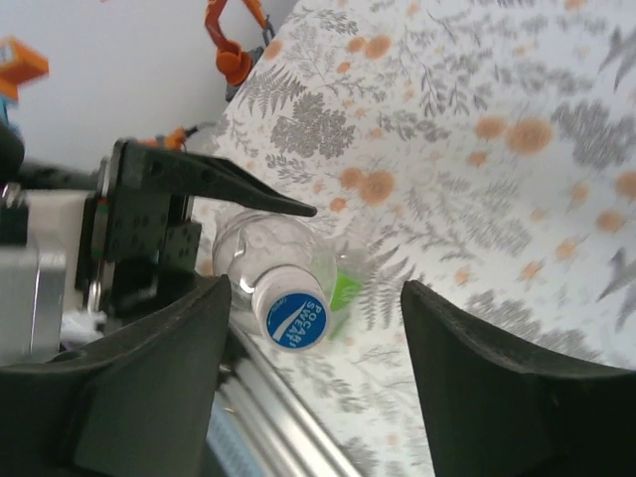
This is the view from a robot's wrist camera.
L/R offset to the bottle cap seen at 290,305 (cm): left: 1.0
